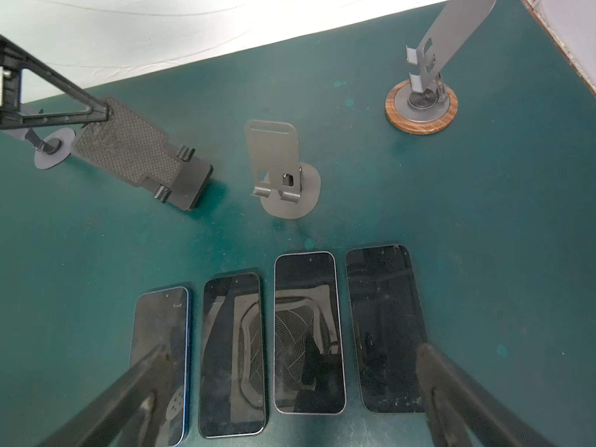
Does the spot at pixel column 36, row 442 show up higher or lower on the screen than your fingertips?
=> lower
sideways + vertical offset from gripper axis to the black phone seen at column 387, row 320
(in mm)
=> right by 100, then down by 118
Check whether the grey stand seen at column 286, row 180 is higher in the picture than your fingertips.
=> yes
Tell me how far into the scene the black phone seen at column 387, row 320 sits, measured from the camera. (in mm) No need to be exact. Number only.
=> 258
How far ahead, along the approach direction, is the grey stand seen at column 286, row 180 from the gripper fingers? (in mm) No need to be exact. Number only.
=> 211
